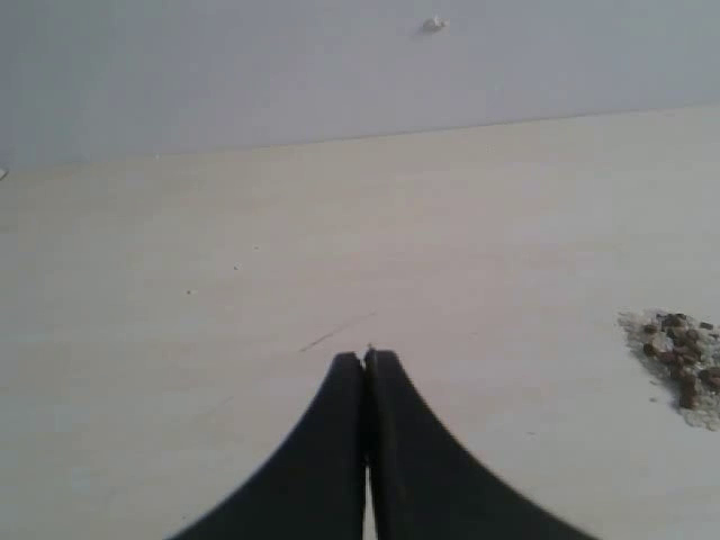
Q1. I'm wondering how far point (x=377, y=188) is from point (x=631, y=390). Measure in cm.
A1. 30.9 centimetres

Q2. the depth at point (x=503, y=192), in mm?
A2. 545 millimetres

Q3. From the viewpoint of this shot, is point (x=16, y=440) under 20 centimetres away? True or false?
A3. false

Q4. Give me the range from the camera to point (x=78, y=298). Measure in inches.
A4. 17.5 inches

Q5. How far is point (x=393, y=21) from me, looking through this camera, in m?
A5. 0.603 metres

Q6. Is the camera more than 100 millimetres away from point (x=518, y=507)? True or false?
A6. false

